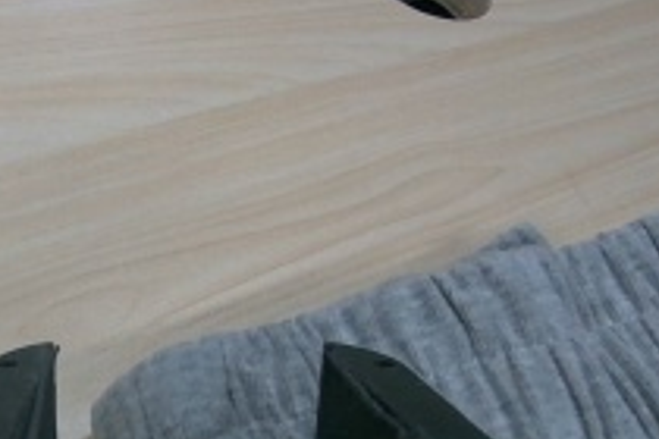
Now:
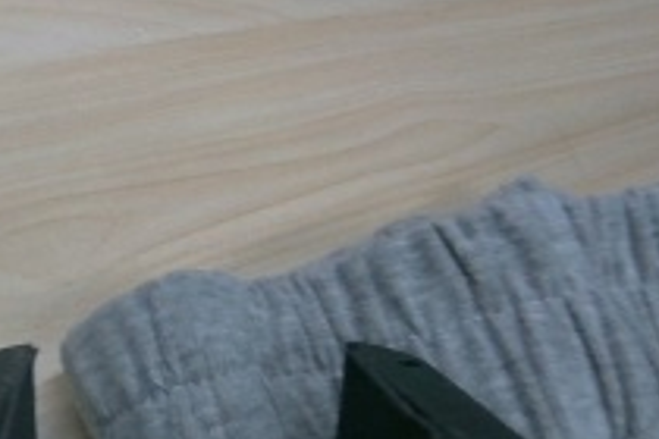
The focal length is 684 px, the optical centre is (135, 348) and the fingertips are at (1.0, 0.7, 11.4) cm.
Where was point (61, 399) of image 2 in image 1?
out of view
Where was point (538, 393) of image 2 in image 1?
[532, 432]
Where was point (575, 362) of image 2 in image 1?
[562, 403]
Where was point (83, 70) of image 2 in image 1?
[109, 151]
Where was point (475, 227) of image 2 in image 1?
[467, 280]
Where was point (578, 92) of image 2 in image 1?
[586, 127]
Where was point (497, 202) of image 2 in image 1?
[485, 258]
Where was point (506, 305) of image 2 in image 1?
[499, 351]
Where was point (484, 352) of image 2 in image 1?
[484, 394]
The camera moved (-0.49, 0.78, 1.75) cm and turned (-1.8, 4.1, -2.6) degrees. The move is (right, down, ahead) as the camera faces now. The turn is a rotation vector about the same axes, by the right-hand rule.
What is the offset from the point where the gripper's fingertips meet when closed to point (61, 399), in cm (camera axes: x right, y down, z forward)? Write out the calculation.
In image 1: out of view, so can't triangulate
Depth by eye ~ 10.9 cm
Right of the camera = (x - centre x) * depth / focal length = (61 - 135) * 10.9 / 684 = -1.2 cm
Down from the camera = (y - centre y) * depth / focal length = (399 - 348) * 10.9 / 684 = 0.8 cm
From the fingertips = (right, down, depth) - fingertips = (-1.2, 0.8, 10.9) - (1.0, 0.7, 11.4) = (-2.2, 0.1, -0.5) cm
Between the fingers? maybe
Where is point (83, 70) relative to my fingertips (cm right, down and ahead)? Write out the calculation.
In image 1: (109, 151)
Lens distortion: small
Without the rotation = (109, 151) rotated by (1.8, -4.1, 2.6) degrees = (69, 124)
Disparity in y = 124 - 70 = 54 px
Pixels from centre = 124 - 348 = -224 px
Depth = (focal length * move down - pixels from centre * move ahead) / disparity = (684 * 0.78 - (-224) * 1.75) / 54 = (533.52 - (-392)) / 54 = 925.52 / 54 = 17.1 cm
Right of the camera = (x - centre x) * depth / focal length = (83 - 135) * 17.1 / 684 = -1.3 cm
Down from the camera = (y - centre y) * depth / focal length = (70 - 348) * 17.1 / 684 = -7.0 cm
From the fingertips = (right, down, depth) - fingertips = (-1.3, -7.0, 17.1) - (1.0, 0.7, 11.4) = (-2.3, -7.7, 5.7) cm
Between the fingers? no
